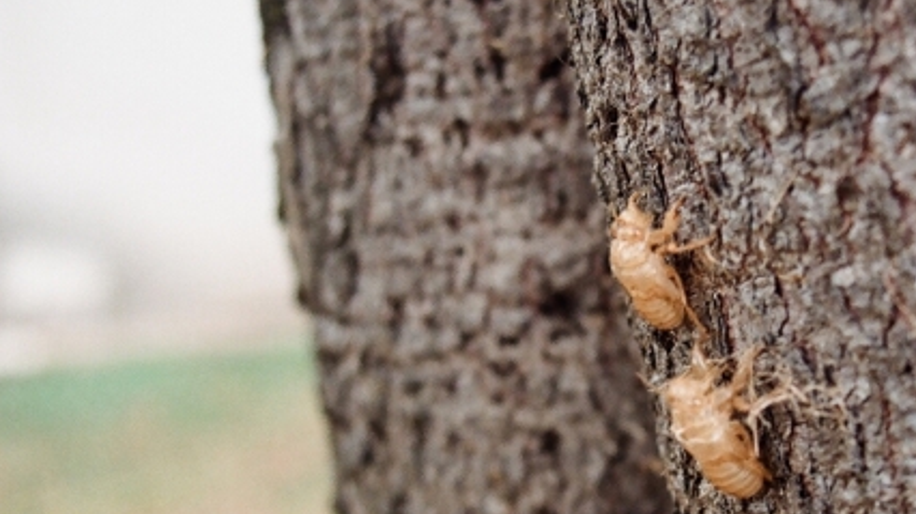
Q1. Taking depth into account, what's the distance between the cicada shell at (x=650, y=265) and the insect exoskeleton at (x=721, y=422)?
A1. 32 mm.

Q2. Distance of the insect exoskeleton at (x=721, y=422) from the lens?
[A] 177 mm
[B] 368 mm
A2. B

